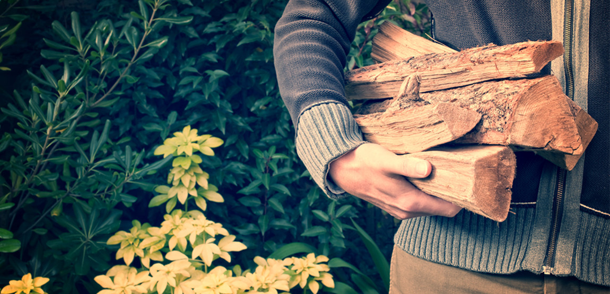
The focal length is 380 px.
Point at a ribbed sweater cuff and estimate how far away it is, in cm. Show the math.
Position in the image: (326, 141)
Edges: (322, 190), (330, 102)
Span in the image = sqrt((330 - 322)**2 + (190 - 102)**2) = 88 px
True span ~ 10.8 cm
Distance from the camera = focal length * true span / span in the image = 380 * 10.8 / 88 = 46.6 cm
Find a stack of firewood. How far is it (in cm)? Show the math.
Position in the image: (468, 114)
Edges: (345, 79), (586, 145)
Span in the image = sqrt((586 - 345)**2 + (145 - 79)**2) = 250 px
True span ~ 27.1 cm
Distance from the camera = focal length * true span / span in the image = 380 * 27.1 / 250 = 41.2 cm
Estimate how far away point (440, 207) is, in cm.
42.7
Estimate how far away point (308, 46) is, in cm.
50.0
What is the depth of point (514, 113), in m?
0.384
